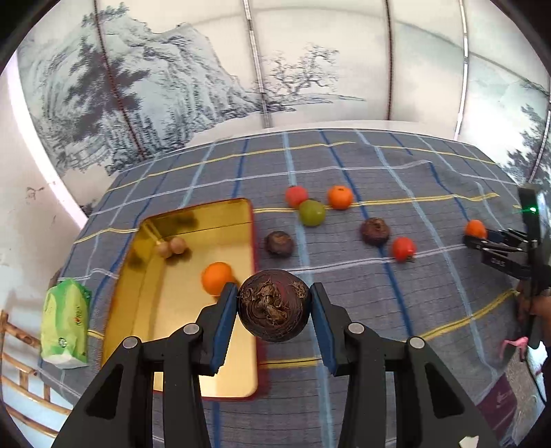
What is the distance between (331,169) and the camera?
0.39 metres

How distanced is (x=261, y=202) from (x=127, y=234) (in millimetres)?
268

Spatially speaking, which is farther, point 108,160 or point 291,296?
point 108,160

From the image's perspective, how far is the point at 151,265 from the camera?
0.921ft

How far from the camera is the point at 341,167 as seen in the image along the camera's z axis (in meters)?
0.39

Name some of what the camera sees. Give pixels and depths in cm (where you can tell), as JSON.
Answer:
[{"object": "dark brown water chestnut", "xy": [274, 306]}, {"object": "green tissue pack", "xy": [65, 324]}, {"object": "painted screen", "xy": [172, 86], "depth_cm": 52.1}, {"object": "orange tangerine", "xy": [217, 277], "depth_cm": 21.9}, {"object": "small tan fruit", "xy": [178, 245], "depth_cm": 27.7}, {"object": "gold tin tray", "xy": [145, 303], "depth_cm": 23.7}]

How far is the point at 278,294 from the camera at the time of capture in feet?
0.34

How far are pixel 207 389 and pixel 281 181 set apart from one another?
13.45 inches

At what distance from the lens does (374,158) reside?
0.40 meters

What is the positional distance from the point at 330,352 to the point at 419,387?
1.46 inches

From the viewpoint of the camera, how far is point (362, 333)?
2.78 inches

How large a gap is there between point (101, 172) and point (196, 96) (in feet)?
1.71

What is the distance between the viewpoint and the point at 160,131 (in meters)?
0.62

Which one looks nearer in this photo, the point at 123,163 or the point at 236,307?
the point at 236,307

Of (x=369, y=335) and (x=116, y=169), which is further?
(x=116, y=169)

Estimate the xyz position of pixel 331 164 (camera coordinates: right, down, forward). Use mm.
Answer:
(115, -141, 402)

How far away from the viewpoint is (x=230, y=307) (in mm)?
94

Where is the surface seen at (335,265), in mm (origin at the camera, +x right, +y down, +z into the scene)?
(74, 38, 246)
